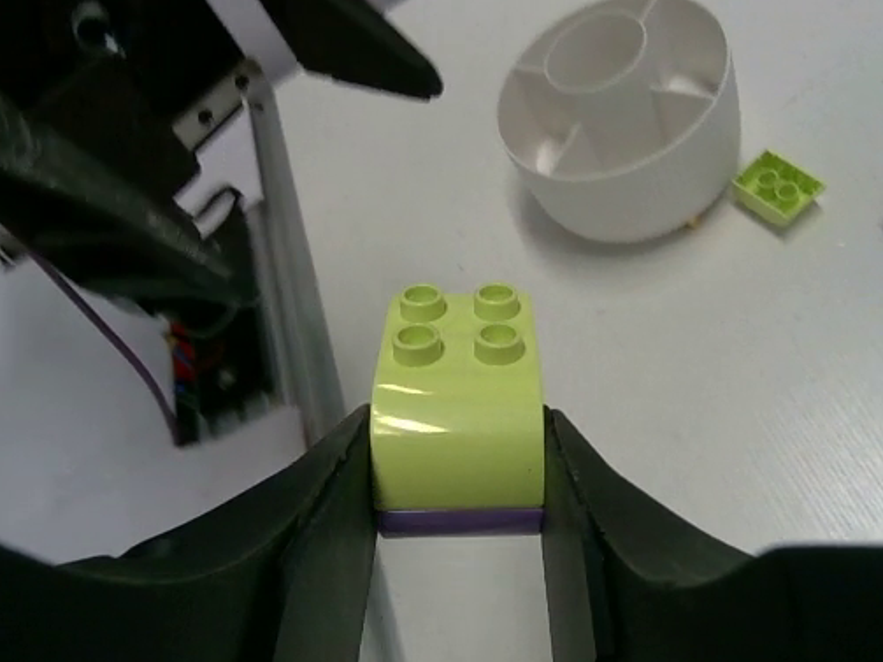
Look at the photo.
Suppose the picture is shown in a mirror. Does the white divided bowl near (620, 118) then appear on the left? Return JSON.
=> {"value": "yes"}
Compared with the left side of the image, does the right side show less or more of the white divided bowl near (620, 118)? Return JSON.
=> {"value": "more"}
